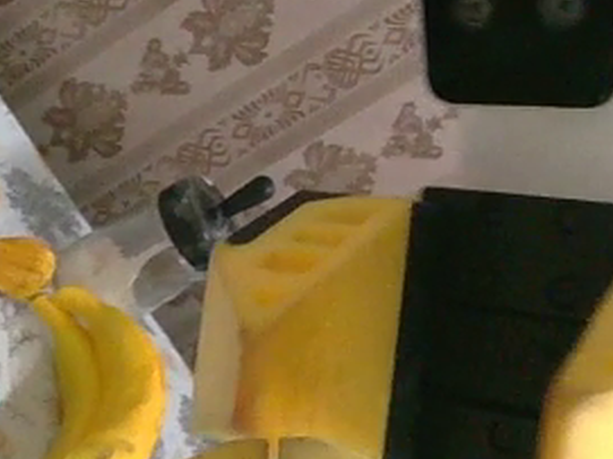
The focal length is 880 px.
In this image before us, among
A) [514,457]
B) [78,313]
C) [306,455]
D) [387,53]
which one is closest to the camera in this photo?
[306,455]

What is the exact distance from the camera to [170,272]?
21.32 inches

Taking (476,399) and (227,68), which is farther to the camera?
(227,68)

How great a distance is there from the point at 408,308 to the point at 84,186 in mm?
549

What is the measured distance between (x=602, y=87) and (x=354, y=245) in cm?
6.3

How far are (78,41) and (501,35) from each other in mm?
527

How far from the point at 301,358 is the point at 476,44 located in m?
0.09

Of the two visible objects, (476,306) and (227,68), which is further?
(227,68)

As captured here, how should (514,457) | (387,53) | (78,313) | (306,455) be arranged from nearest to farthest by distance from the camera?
(306,455), (514,457), (78,313), (387,53)

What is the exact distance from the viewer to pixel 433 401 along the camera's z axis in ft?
0.62

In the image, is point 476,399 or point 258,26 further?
point 258,26

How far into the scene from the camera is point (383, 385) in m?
0.17

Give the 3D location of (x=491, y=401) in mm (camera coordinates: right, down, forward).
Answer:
(37, 35, 184)

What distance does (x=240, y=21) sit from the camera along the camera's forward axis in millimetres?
638

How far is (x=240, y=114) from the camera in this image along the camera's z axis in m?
0.66

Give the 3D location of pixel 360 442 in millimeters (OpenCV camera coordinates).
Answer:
(9, 38, 162)

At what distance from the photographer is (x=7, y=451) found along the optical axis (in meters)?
0.44

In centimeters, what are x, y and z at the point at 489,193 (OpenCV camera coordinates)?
(3.8, -0.8, 18.5)

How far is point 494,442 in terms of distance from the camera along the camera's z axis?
0.18 m

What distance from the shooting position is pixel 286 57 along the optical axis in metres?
0.64

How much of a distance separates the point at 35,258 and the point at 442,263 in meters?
0.35

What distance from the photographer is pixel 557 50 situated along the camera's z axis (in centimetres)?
17.8
